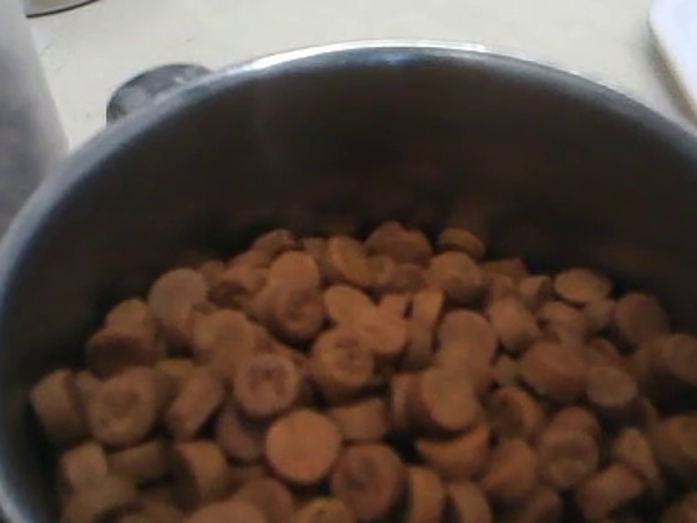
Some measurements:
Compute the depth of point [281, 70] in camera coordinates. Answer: It's about 11.2 cm away.
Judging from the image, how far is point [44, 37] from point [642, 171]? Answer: approx 23.2 cm
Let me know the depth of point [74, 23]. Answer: Point [74, 23] sits about 28.7 cm away.
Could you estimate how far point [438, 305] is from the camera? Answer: Around 10.5 cm.
